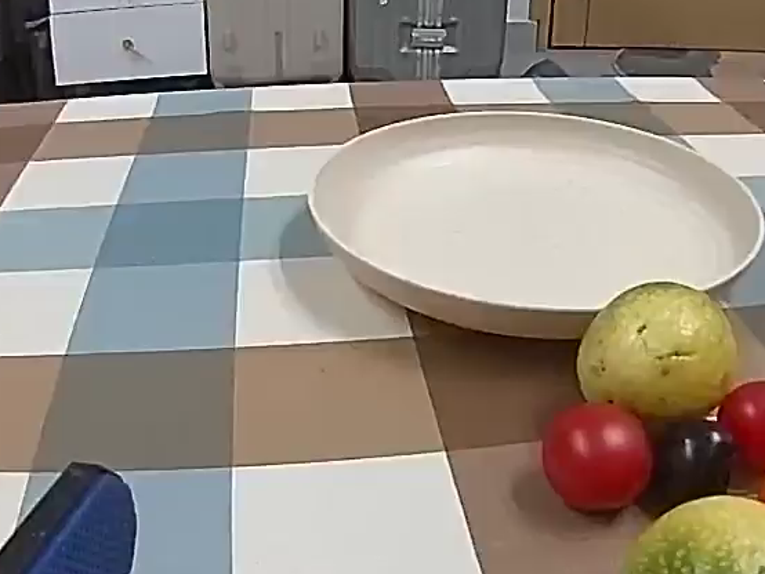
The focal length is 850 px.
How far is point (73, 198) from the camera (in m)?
0.399
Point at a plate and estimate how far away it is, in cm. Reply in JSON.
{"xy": [482, 218], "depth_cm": 39.6}
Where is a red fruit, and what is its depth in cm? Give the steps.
Location: (597, 461)
Edges: (541, 458), (652, 458)
Size in pixels = 652 - 541 = 111 px
Real size ~ 3.1 cm
Distance from the camera = focal length * real size / size in pixels = 850 * 3.1 / 111 = 23.7 cm
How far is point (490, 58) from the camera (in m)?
1.846
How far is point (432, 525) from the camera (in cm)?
22.9
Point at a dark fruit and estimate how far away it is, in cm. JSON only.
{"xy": [698, 456], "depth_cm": 23.1}
